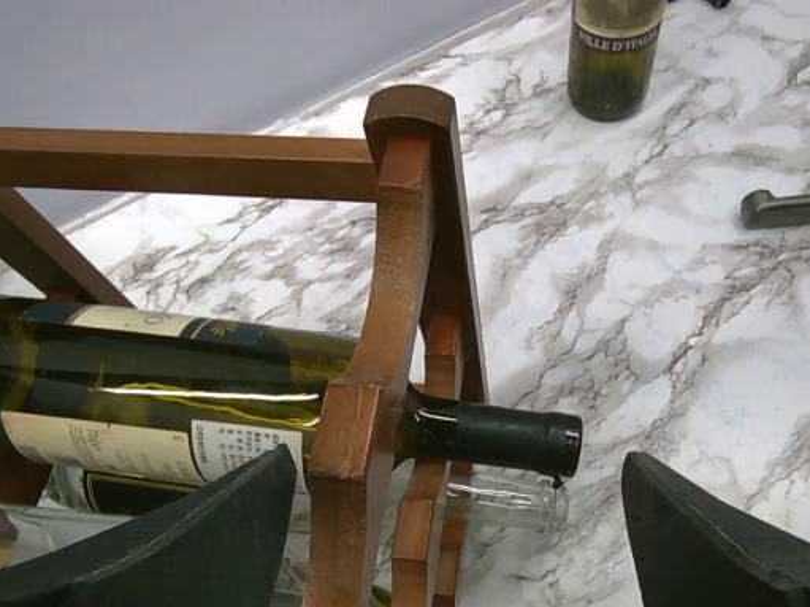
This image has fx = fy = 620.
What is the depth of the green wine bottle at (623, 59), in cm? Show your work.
Actual size ≈ 7.1 cm
Edges: (570, 55), (654, 62)
Size in pixels = √((654 - 570)² + (62 - 55)²) = 84 px
Distance = focal length × actual size / size in pixels = 620 × 7.1 / 84 = 52.4 cm
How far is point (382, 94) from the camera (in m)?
0.206
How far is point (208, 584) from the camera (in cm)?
10.3
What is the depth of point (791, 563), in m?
0.082
